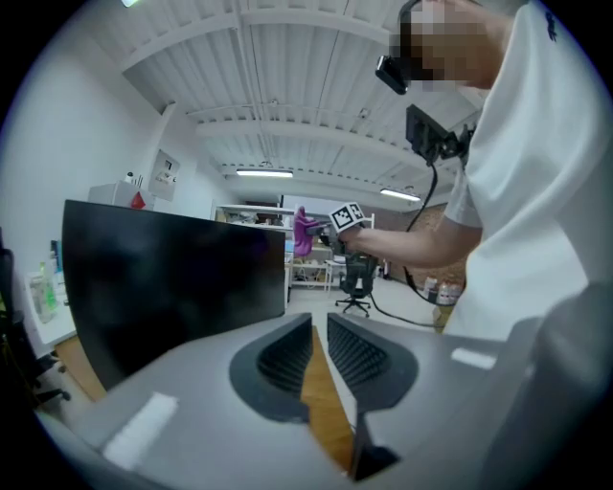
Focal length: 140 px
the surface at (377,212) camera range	4.51 meters
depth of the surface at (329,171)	3.11 meters
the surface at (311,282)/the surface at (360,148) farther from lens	the surface at (311,282)
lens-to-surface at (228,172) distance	2.89 meters
